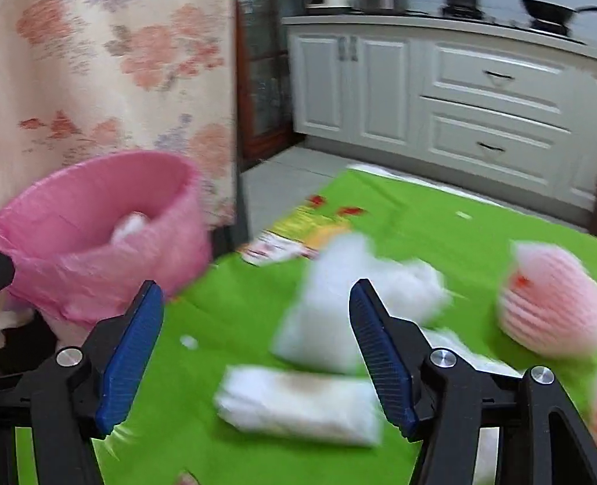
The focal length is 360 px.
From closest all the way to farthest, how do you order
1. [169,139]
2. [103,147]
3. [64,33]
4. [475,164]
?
[64,33] → [103,147] → [169,139] → [475,164]

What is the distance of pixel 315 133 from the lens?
6.558 feet

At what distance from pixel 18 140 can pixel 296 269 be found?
0.42 metres

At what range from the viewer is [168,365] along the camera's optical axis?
0.25 metres

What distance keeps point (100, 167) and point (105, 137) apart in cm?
6.9

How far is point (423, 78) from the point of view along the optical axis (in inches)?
56.73

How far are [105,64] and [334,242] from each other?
0.44 meters

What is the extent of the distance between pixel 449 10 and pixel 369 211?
156.0cm

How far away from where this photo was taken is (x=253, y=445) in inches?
7.84

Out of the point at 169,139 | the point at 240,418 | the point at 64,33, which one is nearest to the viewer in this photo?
the point at 240,418

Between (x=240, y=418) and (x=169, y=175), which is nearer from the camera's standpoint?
(x=240, y=418)

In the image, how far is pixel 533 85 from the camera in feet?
3.76

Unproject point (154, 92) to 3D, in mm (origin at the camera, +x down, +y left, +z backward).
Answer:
(-246, 235, -518)

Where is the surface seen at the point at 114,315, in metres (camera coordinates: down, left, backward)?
(0.065, 0.153, -0.270)

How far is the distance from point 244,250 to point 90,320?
167mm

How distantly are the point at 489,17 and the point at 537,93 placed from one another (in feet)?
1.61

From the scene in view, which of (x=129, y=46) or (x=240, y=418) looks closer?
(x=240, y=418)

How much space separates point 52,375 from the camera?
6.4cm

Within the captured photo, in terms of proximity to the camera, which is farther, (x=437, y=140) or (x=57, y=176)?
(x=437, y=140)

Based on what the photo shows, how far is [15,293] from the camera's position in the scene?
223mm

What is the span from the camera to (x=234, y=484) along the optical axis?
177 mm

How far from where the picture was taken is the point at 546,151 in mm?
1248

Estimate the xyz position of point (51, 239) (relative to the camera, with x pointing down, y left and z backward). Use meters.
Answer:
(0.005, 0.309, -0.376)
